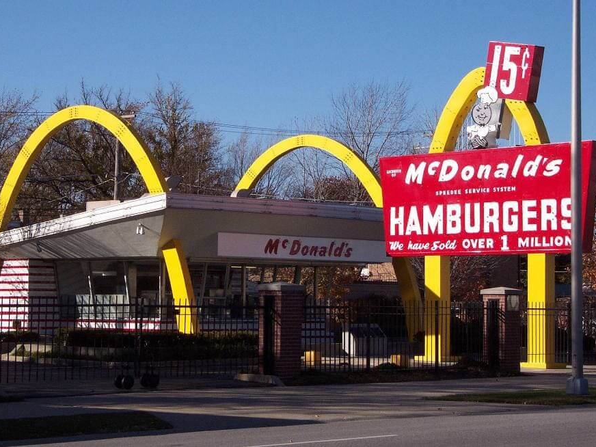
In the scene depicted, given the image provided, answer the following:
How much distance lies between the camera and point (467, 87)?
3031 centimetres

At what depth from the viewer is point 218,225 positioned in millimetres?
31988

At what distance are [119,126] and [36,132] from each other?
251 inches

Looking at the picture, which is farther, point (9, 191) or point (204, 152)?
point (204, 152)

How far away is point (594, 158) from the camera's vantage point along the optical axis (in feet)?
80.4

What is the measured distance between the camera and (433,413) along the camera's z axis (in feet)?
55.6

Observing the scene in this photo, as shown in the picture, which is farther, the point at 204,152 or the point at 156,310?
the point at 204,152

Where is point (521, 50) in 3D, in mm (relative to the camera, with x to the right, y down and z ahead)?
(6514, -5044, 27182)

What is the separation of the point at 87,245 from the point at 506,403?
19679mm

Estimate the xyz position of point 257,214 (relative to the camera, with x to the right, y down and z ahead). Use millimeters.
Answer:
(-1399, -317, 31965)

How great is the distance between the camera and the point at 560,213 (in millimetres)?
25144

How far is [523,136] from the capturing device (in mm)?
28548

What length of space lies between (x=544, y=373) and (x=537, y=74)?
344 inches

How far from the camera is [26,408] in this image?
1687 centimetres

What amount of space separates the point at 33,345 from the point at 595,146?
20144 mm

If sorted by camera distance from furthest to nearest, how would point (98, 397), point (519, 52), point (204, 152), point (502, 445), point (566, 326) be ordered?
point (204, 152), point (566, 326), point (519, 52), point (98, 397), point (502, 445)

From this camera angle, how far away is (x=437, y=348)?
23.7 meters

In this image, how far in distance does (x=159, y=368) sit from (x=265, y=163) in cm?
1619

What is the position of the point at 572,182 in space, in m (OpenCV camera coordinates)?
(5.79, -0.86, 19.73)

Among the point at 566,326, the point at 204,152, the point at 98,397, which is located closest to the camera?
the point at 98,397

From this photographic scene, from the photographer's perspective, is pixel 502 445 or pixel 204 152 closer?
pixel 502 445

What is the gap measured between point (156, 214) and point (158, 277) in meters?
6.26

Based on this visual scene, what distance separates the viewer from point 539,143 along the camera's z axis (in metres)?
28.1
